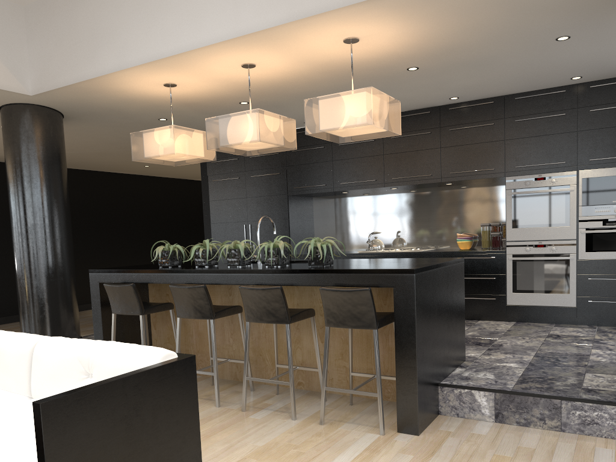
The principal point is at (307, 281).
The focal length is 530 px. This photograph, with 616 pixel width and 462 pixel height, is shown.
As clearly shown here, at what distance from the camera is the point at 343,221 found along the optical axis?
772 cm

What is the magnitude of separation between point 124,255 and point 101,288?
6664 millimetres

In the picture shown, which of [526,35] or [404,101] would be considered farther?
[404,101]

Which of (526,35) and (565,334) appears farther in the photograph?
(565,334)

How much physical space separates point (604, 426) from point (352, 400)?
1726mm

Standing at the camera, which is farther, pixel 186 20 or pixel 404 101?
pixel 404 101

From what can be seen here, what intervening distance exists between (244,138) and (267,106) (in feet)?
6.17

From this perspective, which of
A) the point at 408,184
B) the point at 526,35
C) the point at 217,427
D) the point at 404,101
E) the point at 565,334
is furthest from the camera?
the point at 408,184

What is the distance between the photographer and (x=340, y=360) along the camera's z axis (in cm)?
429

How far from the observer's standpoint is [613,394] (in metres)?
3.36

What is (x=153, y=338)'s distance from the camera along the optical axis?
536cm

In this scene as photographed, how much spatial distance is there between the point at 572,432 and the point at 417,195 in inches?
171

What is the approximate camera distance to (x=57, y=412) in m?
1.96

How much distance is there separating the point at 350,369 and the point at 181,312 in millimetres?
1423

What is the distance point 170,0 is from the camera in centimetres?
409

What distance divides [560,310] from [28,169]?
5764mm

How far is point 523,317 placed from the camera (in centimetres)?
595

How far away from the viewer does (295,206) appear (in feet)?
24.7

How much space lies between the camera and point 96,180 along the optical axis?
1056 cm

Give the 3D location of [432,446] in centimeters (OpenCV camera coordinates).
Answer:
(75, 100, 321)

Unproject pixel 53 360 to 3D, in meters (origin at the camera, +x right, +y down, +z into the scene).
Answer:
(-1.35, 0.42, 2.81)

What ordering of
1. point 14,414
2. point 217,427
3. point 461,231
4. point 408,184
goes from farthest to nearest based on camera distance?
point 461,231 > point 408,184 > point 217,427 > point 14,414

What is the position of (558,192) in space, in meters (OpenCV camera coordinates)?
(2.66, -0.94, 5.63)
